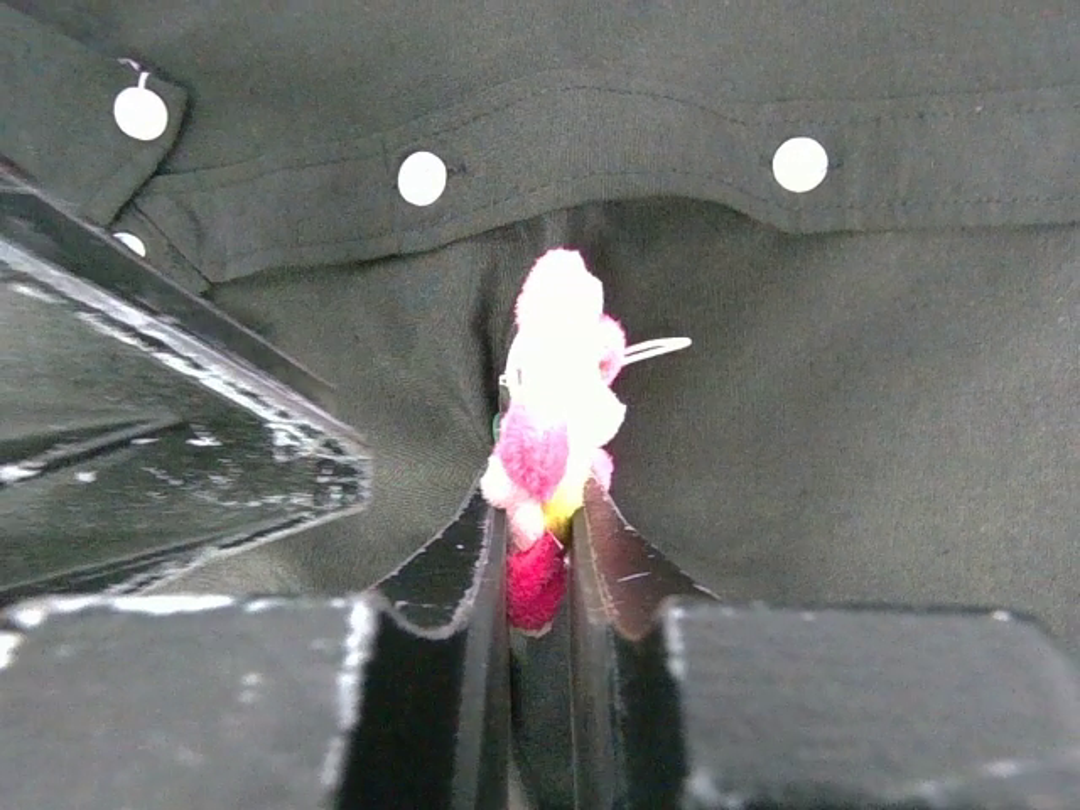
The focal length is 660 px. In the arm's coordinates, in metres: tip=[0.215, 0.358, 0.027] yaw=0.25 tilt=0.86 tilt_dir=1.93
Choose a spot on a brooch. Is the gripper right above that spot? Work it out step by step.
Brooch: pixel (556, 414)
Spot straight below the gripper: (542, 483)
Offset right in the picture ≈ 0.007 m
Offset up in the picture ≈ 0.017 m
Picture right, in the arm's axes = (cos(yaw), sin(yaw)) = (cos(0.25), sin(0.25)) = (0.969, 0.247)
Picture up, in the arm's axes = (-sin(yaw), cos(yaw)) = (-0.247, 0.969)
Move = offset right × picture right + offset up × picture up = 0.007 × (0.969, 0.247) + 0.017 × (-0.247, 0.969) = (0.003, 0.018) m
Target = tip + move = (0.215, 0.358) + (0.003, 0.018) = (0.218, 0.376) m
Length of the move = √(0.003² + 0.018²) = 0.018 m
Lined up (within 0.02 m)? 0.018 < 0.02, so yes
